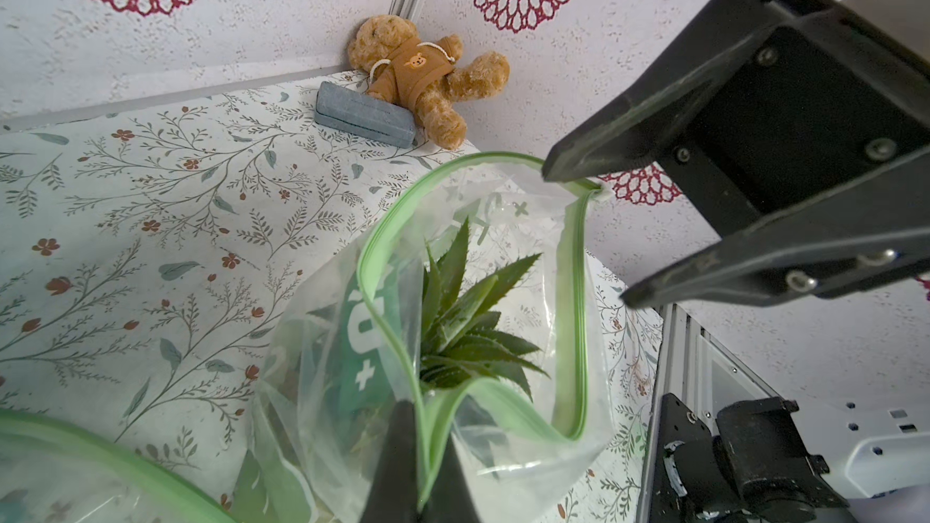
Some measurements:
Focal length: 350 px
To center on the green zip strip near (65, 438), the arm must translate left.
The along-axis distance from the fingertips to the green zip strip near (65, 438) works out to 3.5 inches.
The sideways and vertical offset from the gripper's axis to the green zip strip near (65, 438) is 9.6 inches left and 5.8 inches down.
